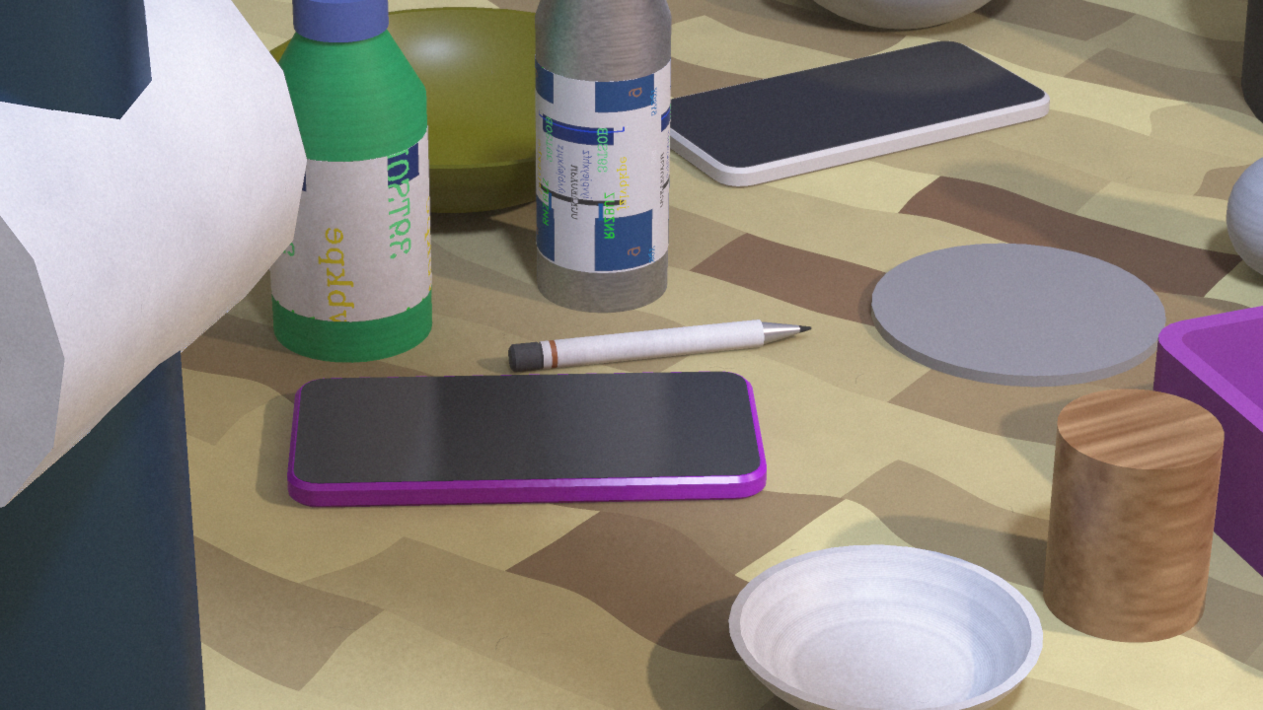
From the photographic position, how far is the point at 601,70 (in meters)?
0.968

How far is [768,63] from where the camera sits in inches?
47.42

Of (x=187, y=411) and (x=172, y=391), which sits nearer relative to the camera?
(x=172, y=391)

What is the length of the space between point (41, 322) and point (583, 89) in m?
0.433

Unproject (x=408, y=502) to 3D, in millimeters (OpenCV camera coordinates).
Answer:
(-66, 44, 895)

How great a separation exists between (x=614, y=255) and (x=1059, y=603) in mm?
226

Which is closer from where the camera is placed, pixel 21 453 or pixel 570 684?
pixel 21 453

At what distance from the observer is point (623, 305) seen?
3.312 ft

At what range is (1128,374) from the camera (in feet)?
3.196

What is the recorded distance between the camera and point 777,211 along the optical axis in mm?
1081

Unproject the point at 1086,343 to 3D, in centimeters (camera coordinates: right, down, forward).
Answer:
(14.9, -0.4, 98.4)

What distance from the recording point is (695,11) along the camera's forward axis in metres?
1.254

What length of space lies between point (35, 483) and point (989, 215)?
541 millimetres

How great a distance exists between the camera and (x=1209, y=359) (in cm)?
91.5

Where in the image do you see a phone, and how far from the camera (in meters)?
(525, 439), 0.916 meters

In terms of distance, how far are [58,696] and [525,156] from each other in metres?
0.511

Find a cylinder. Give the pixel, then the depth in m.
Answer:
(1132,515), 0.816 m

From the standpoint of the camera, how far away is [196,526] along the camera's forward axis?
886 millimetres
